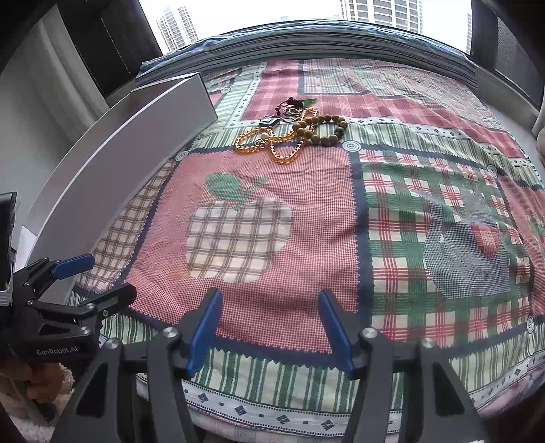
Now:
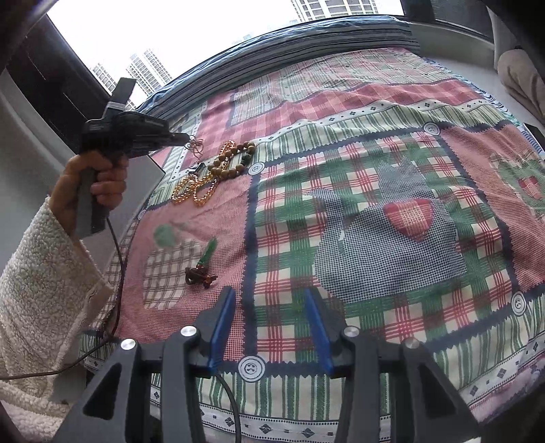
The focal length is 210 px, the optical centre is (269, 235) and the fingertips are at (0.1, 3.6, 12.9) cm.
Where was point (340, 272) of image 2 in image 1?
[444, 271]
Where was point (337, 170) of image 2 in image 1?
[432, 178]
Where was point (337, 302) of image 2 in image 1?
[441, 297]
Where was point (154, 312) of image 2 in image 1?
[217, 285]
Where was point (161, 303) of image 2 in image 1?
[229, 273]
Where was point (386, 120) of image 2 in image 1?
[461, 149]
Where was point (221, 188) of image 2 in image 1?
[311, 153]
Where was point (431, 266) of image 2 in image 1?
[496, 280]
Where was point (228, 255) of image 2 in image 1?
[334, 229]
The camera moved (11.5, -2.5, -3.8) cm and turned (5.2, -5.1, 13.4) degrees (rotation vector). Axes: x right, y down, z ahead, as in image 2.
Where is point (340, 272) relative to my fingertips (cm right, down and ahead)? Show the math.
In image 1: (444, 271)
Lens distortion: too large to triangulate
Depth ~ 15.7 cm
Right of the camera ~ 5.6 cm
Down from the camera ~ 2.9 cm
From the fingertips = (right, down, depth) - fingertips = (5.6, 2.9, 15.7) - (0.1, 3.6, 12.9) = (5.5, -0.7, 2.8) cm
Would closing now pinch that exact spot? no
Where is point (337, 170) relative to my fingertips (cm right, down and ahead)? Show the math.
In image 1: (432, 178)
Lens distortion: too large to triangulate
Depth ~ 21.2 cm
Right of the camera ~ 7.5 cm
Down from the camera ~ -7.1 cm
From the fingertips = (right, down, depth) - fingertips = (7.5, -7.1, 21.2) - (0.1, 3.6, 12.9) = (7.4, -10.7, 8.3) cm
Would closing now pinch that exact spot? no
